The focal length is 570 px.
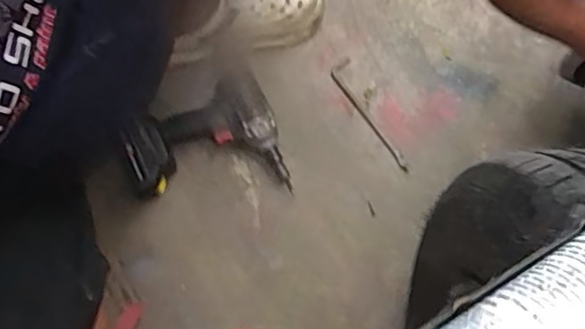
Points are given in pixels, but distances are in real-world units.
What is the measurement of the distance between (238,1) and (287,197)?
0.977 feet

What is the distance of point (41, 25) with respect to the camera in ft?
1.104

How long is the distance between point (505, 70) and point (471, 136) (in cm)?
12.0

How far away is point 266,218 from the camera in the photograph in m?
0.859

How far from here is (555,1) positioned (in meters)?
0.254

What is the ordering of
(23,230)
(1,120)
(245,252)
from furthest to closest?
(245,252) → (23,230) → (1,120)

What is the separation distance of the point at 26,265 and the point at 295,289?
42.1cm

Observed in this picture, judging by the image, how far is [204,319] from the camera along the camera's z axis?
0.809m

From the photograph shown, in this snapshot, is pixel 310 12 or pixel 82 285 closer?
pixel 82 285

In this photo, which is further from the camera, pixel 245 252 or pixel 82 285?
pixel 245 252

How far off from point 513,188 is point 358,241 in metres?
0.434

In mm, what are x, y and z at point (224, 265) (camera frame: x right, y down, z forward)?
(-101, 150, 842)

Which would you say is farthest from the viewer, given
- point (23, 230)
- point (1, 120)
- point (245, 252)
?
point (245, 252)

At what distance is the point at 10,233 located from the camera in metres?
0.498

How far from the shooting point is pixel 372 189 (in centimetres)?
86.6

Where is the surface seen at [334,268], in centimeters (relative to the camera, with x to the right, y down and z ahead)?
(6.2, 15.3, 83.5)

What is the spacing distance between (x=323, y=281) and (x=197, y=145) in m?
0.281

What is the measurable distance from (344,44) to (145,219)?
411 millimetres

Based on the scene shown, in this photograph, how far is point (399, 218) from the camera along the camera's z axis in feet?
2.787

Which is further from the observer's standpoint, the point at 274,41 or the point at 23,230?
the point at 274,41

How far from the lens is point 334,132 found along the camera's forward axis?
0.883 meters

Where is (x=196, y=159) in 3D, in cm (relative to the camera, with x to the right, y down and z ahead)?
(-14.7, -0.8, 87.0)

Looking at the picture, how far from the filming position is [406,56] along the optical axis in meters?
0.901
